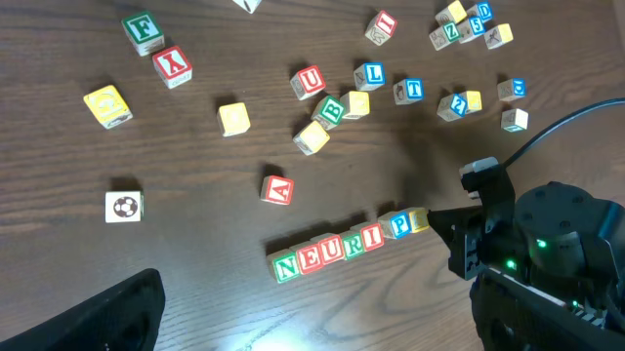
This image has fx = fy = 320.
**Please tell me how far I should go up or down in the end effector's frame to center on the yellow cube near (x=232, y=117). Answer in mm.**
28 mm down

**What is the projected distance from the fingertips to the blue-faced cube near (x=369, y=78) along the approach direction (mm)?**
380 mm

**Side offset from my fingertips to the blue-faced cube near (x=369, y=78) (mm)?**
75 mm right

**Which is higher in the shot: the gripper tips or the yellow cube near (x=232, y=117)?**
the yellow cube near (x=232, y=117)

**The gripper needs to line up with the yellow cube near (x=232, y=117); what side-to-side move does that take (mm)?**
94 mm left

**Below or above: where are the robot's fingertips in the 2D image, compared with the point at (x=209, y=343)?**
above

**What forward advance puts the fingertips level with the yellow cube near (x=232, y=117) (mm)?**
286 mm

